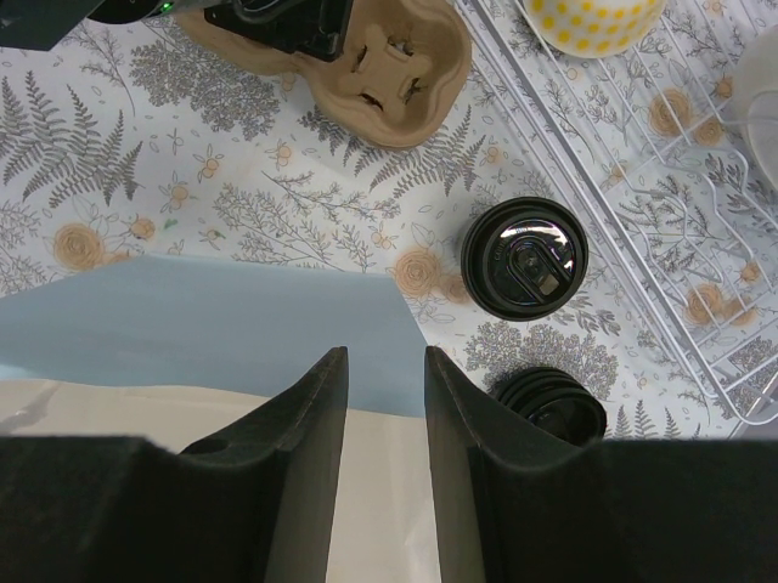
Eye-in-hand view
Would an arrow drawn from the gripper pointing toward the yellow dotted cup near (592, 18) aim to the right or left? Right
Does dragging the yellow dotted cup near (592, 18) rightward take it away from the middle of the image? Yes
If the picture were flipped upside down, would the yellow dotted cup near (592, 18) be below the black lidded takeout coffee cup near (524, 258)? Yes
